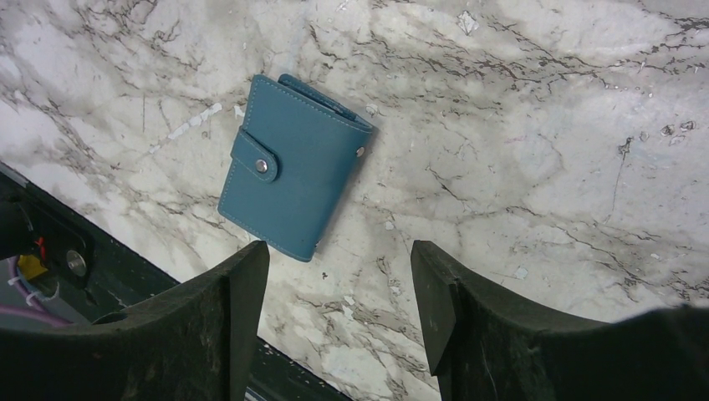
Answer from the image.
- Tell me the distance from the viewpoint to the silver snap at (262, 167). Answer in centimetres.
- It's about 23.1 cm away.
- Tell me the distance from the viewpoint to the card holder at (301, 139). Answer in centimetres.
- It's about 22.1 cm away.
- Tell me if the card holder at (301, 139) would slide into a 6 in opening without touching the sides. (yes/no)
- yes
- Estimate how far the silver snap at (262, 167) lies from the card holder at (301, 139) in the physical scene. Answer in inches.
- ~1.3 in
